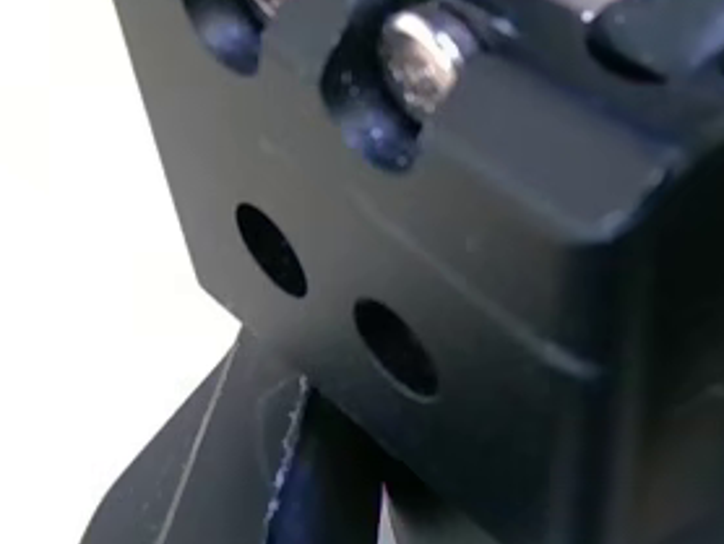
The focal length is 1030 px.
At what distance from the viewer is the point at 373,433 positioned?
0.062 metres

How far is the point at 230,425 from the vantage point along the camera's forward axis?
0.069 metres

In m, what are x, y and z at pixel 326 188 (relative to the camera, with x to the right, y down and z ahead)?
(-0.002, -0.004, 0.054)

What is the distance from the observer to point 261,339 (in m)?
0.067

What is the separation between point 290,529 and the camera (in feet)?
0.215

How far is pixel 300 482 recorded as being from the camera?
68 mm

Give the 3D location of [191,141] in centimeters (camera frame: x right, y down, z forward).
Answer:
(-1.0, -0.7, 6.0)

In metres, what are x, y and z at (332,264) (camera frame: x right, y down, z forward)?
(-0.001, 0.000, 0.056)

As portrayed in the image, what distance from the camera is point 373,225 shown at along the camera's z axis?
5.2 centimetres

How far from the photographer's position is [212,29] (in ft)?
0.185

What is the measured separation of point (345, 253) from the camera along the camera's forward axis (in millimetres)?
55

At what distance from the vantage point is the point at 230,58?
56 millimetres
